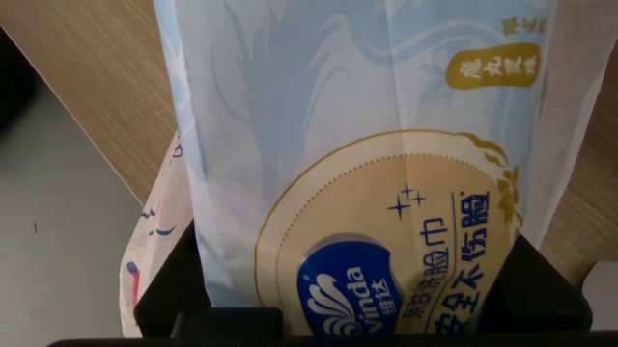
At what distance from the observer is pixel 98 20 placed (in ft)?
1.06

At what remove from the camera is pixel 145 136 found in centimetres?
28.1

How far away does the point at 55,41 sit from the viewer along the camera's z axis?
323 millimetres

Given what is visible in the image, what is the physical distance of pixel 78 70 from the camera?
0.31 m

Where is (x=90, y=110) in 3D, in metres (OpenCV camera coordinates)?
(-0.207, -0.060, 0.296)

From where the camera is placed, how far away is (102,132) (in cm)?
28.8

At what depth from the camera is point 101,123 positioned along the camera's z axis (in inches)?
11.43

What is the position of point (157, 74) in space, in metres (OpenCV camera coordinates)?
(-0.142, -0.093, 0.295)

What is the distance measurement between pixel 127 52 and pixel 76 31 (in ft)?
0.23

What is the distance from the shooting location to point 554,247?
0.22 m

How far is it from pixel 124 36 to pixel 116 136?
0.353 ft

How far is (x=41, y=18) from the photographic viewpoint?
0.33 metres

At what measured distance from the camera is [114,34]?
31.5cm

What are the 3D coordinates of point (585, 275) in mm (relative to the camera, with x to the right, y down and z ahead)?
(184, 68, 208)
